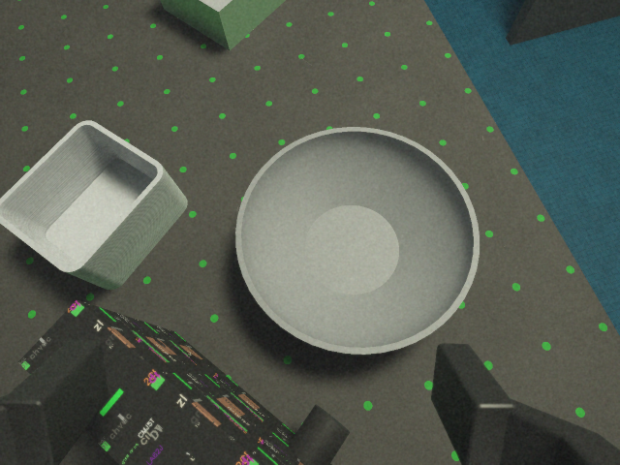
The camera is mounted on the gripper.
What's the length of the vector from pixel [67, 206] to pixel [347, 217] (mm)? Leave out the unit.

241

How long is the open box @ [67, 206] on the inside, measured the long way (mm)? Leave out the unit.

92

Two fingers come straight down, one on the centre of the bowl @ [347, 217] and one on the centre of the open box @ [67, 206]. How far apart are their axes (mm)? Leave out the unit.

204

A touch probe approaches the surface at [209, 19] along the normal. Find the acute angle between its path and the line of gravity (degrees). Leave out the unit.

90

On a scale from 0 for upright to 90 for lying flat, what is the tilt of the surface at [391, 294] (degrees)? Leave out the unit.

55

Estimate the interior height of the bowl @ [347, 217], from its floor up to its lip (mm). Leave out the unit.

44

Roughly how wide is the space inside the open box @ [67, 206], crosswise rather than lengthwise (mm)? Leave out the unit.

82

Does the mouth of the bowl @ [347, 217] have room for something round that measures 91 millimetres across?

Yep

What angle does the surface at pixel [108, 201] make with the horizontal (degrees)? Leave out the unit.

0

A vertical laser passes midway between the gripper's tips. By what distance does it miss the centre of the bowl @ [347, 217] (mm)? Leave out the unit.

105

